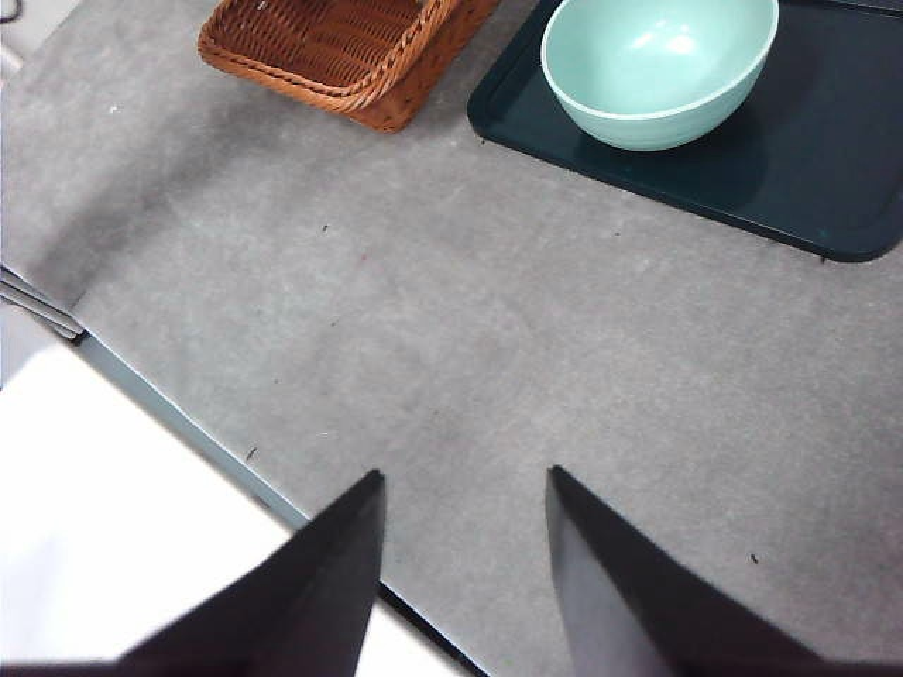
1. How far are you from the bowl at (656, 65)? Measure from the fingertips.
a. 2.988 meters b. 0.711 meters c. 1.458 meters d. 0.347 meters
d
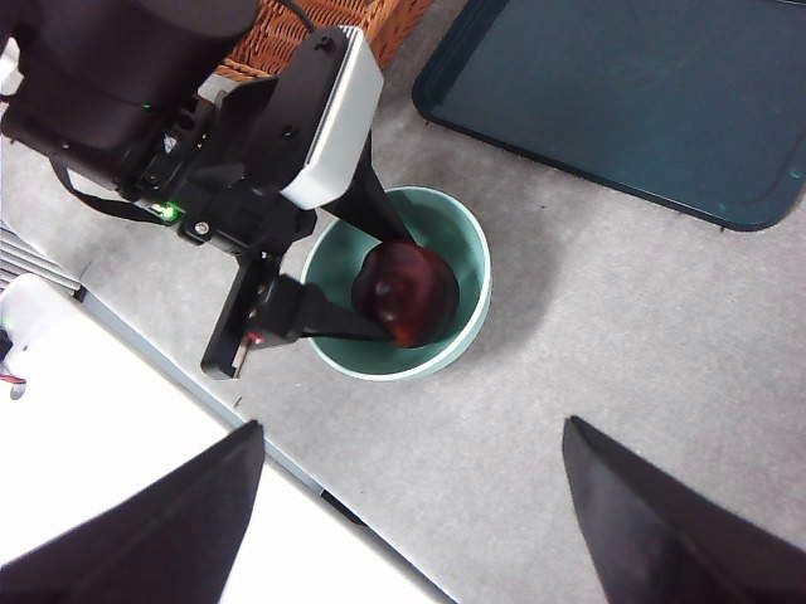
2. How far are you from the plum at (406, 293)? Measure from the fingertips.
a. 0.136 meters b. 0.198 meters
b
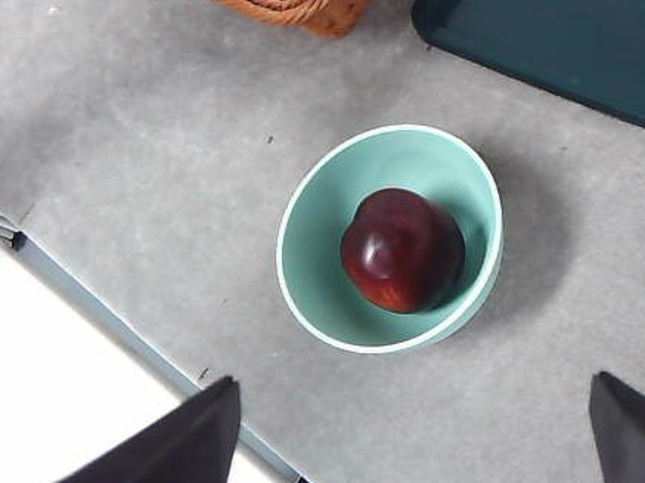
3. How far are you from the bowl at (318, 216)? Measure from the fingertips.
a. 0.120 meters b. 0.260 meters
b
